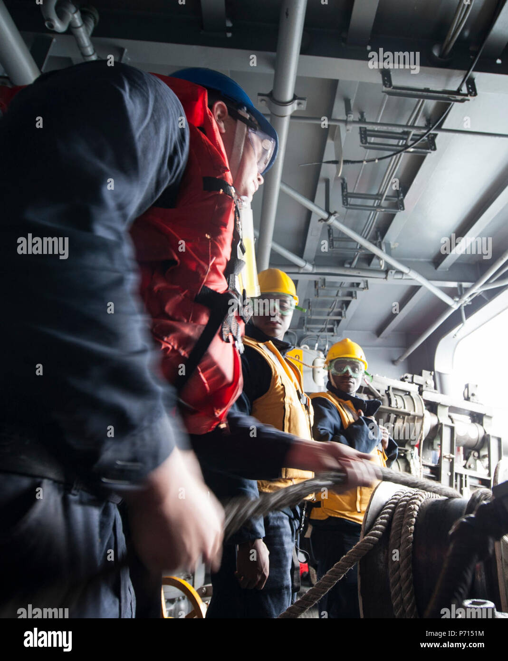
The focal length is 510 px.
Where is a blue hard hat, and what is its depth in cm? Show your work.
Location: (231, 94)
Endpoints: (193, 67), (277, 139)
Size in pixels = √((277 − 193)² + (139 − 67)²) = 111 px
Real size ≈ 23.1 cm
Depth = focal length × real size ÷ size in pixels = 510 × 23.1 ÷ 111 = 106.1 cm
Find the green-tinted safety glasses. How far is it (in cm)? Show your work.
Location: (274, 305)
Endpoints: (252, 305), (304, 308)
Size in pixels = √((304 − 252)² + (308 − 305)²) = 52 px
Real size ≈ 23.3 cm
Depth = focal length × real size ÷ size in pixels = 510 × 23.3 ÷ 52 = 228.5 cm
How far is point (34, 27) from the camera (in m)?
2.090
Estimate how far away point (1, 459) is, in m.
0.539
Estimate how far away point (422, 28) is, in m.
2.304
